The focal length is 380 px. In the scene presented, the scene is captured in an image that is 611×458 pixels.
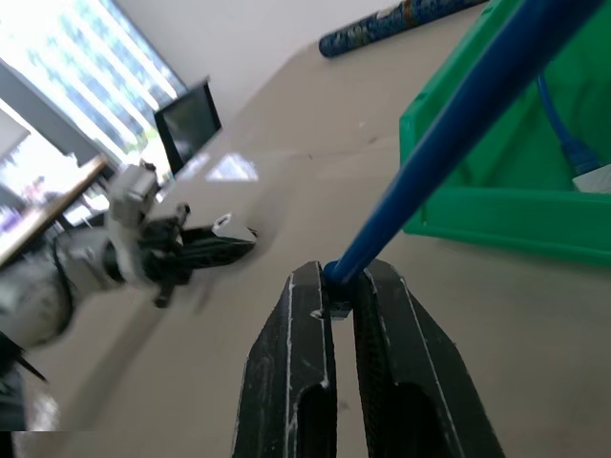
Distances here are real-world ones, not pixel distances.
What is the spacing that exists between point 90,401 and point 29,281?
0.121m

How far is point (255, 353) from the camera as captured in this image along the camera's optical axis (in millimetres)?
67

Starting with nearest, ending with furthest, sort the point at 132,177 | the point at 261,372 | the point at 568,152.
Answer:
the point at 261,372 < the point at 568,152 < the point at 132,177

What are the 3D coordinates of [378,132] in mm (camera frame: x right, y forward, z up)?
(76, 365, 94)

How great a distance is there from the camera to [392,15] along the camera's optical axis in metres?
0.539

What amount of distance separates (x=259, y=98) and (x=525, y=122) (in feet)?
1.972

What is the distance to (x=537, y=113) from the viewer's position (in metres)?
0.232

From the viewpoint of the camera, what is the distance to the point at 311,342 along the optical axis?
0.064 metres

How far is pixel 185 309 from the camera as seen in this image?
355mm

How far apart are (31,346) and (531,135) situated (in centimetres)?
41.3

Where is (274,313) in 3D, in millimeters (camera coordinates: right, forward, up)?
(-5, 75, -17)

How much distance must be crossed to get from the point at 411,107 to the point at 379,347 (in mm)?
166

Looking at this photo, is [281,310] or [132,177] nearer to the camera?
[281,310]

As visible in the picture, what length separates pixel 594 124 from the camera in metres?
0.215

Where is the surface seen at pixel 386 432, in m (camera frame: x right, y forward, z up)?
(0.014, 0.062, -0.034)

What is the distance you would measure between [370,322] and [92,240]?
348mm

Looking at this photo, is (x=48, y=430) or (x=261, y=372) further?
(x=48, y=430)

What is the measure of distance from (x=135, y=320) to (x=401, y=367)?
0.398m

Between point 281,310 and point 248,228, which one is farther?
point 248,228

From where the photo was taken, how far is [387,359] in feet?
0.200

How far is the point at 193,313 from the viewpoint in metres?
0.343

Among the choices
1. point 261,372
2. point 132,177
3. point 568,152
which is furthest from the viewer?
point 132,177

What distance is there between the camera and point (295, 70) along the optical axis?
0.743 meters
